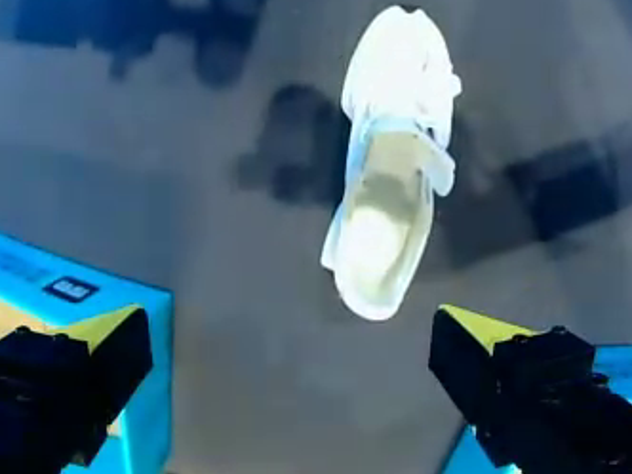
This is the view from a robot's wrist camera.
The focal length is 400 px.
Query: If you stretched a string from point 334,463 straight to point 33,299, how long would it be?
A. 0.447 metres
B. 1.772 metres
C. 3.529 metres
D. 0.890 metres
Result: A.
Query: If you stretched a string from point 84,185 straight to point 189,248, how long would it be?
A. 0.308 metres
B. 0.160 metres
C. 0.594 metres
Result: B.
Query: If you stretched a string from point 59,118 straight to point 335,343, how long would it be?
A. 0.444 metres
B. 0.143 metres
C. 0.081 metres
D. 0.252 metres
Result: A.
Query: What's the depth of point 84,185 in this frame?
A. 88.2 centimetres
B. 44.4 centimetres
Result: B.
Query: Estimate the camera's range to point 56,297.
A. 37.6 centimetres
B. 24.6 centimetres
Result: A.
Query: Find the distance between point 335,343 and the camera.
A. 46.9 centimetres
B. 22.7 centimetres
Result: A.
